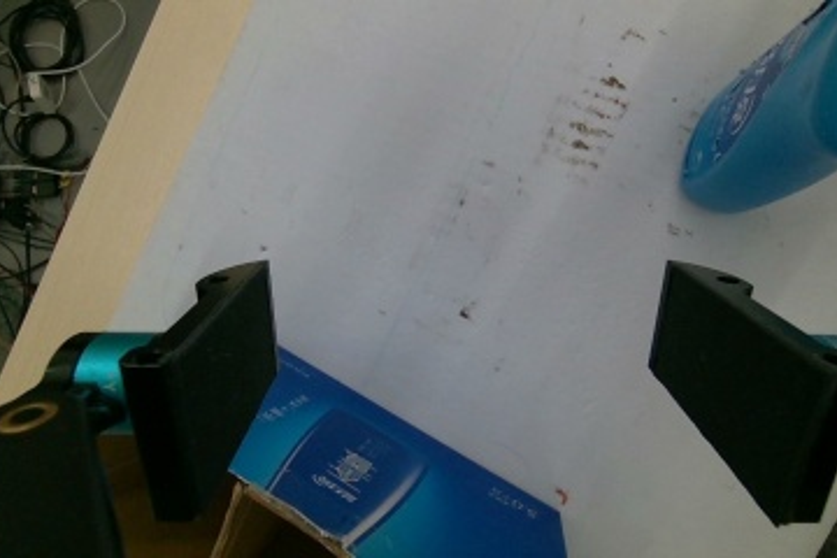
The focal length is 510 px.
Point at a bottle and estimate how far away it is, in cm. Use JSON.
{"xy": [812, 112], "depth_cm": 17.8}
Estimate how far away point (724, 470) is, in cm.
31.7
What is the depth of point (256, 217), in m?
0.374
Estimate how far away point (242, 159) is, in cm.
37.7
